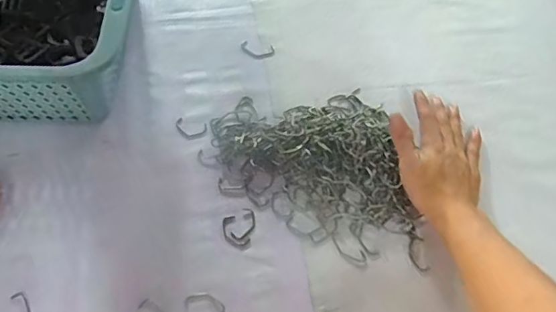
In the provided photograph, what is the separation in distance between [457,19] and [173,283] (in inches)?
18.81

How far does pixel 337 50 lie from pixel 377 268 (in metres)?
0.274

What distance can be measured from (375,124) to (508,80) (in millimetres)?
189

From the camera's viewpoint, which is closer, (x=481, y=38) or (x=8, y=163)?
(x=8, y=163)

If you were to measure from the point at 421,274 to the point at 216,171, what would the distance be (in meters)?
0.227

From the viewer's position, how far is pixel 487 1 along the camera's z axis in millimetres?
647

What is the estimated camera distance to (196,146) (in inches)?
20.63

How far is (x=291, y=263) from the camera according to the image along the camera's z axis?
1.523 ft

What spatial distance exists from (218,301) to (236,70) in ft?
0.895

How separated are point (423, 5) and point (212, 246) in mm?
415

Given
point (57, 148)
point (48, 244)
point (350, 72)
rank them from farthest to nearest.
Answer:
point (350, 72), point (57, 148), point (48, 244)

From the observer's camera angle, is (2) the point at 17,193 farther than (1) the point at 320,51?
No

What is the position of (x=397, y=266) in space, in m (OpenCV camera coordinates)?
(0.114, 0.105, 0.466)

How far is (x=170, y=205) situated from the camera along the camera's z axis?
0.493 m

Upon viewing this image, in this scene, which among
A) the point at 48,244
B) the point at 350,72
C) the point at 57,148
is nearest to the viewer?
the point at 48,244

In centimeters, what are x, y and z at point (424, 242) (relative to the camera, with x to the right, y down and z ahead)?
(14.2, 8.4, 47.5)

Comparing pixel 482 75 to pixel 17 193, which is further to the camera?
pixel 482 75

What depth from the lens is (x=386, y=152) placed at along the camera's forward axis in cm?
51.2

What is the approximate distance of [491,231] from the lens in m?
0.400

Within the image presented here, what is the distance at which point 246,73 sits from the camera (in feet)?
1.901

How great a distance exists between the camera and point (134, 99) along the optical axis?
1.820ft

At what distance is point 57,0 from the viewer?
57.6cm

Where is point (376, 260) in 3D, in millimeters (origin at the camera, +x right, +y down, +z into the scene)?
(94, 100, 469)
